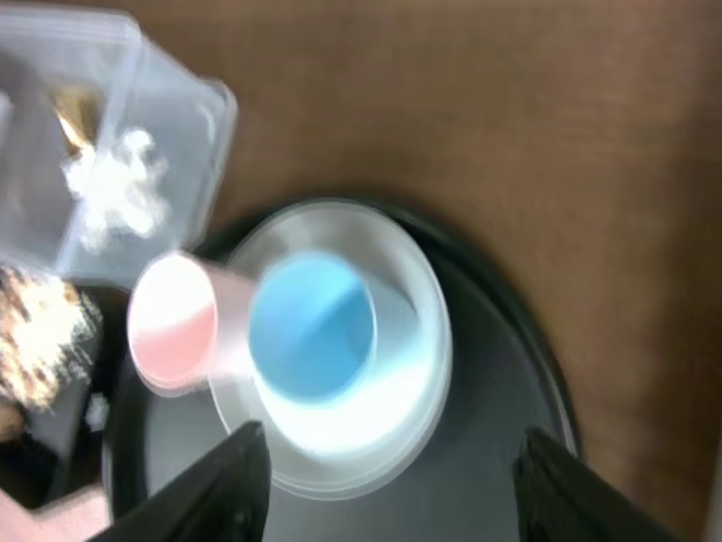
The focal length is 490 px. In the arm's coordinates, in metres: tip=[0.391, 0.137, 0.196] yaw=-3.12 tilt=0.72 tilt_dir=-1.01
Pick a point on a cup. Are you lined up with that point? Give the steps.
Cup: pixel (190, 295)
Going straight down, the gripper lands at: (538, 388)
Offset right in the image ≈ -0.195 m
Offset up in the image ≈ 0.054 m
Image right, in the arm's axes = (cos(yaw), sin(yaw)) = (cos(-3.12), sin(-3.12)) = (-1.000, -0.022)
Image up, in the arm's axes = (-sin(yaw), cos(yaw)) = (0.022, -1.000)
Move = offset right × image right + offset up × image up = -0.195 × (-1.000, -0.022) + 0.054 × (0.022, -1.000) = (0.196, -0.050) m
Goal = tip + move = (0.391, 0.137) + (0.196, -0.050) = (0.587, 0.087) m
Length of the move = √(0.196² + (-0.050)²) = 0.202 m
Lined up (within 0.02 m)? 0.202 ≥ 0.02, so no
